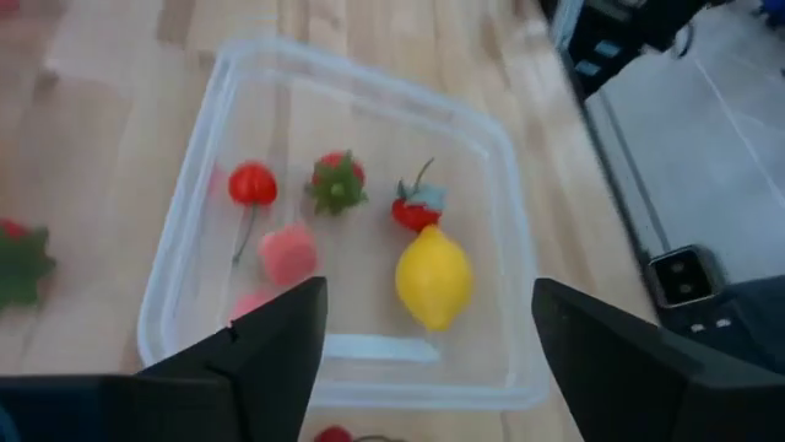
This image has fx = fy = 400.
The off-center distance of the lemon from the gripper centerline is 0.010 metres to the right.
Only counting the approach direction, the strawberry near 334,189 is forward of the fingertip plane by 0.118 metres.
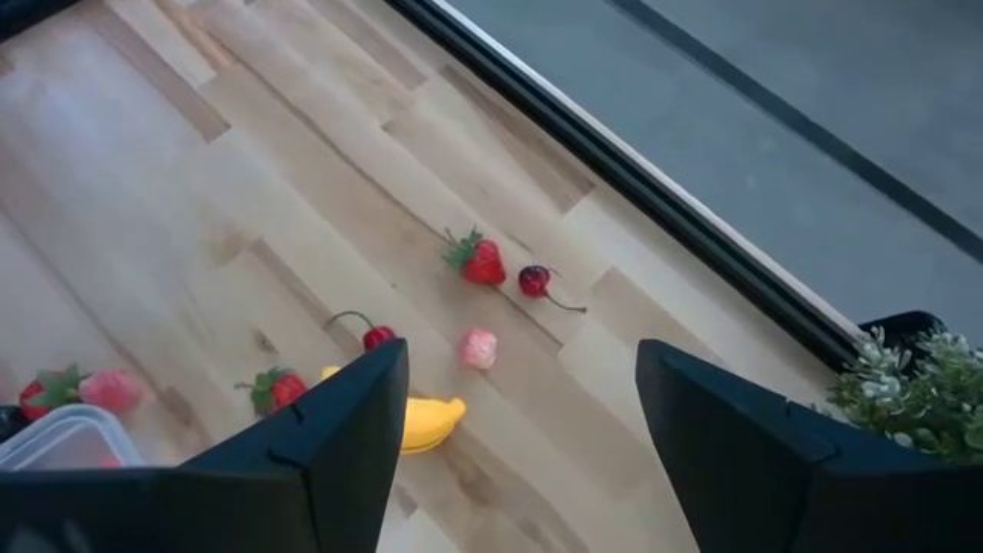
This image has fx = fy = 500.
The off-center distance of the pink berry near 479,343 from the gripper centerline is 0.017 metres to the left.
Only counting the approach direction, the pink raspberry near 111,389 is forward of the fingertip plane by 0.176 metres.
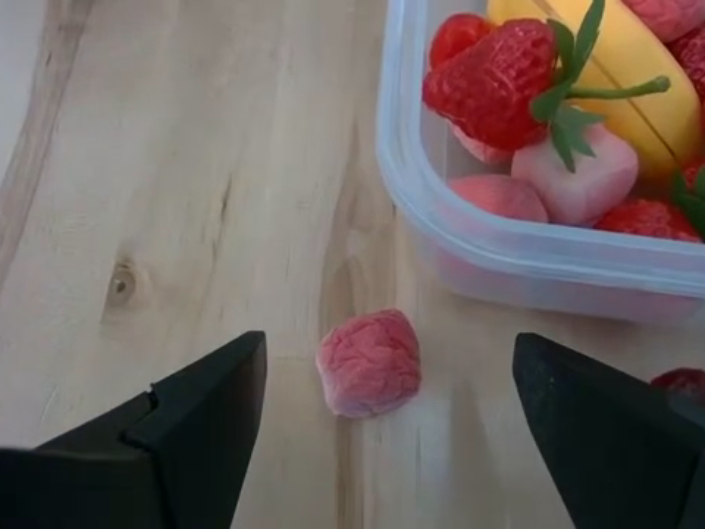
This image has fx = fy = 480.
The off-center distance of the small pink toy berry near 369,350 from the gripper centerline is 0.005 metres to the left.
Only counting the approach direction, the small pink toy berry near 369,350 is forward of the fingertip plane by 0.008 metres.
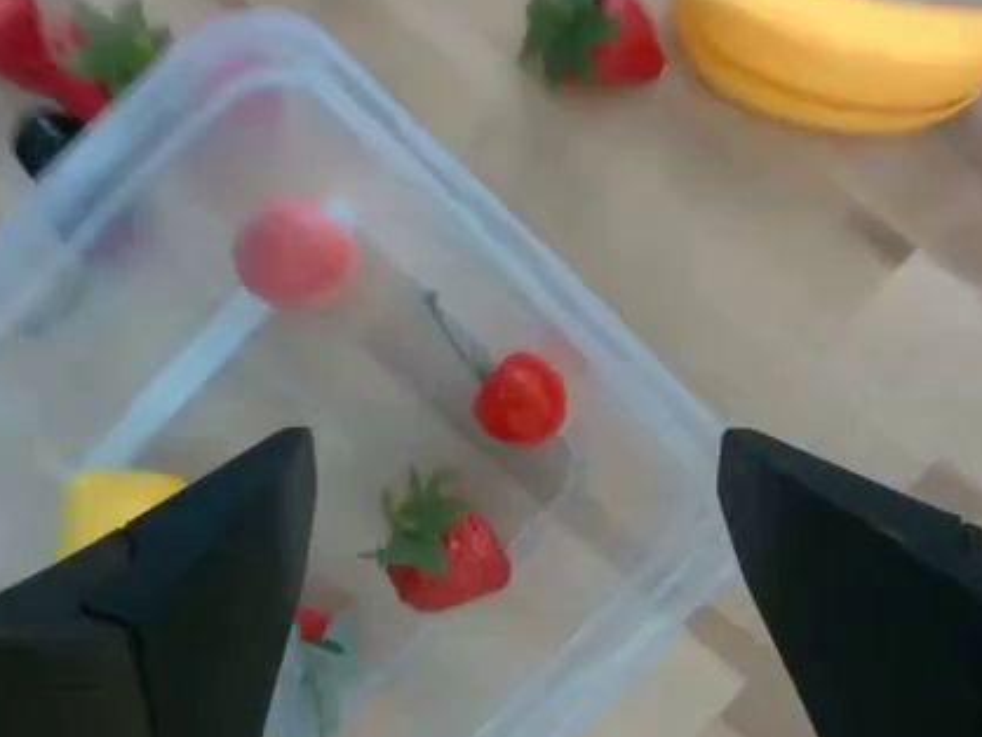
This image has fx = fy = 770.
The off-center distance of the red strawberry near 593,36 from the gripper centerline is 0.024 metres to the right.
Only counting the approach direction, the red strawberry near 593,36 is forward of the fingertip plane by 0.128 metres.
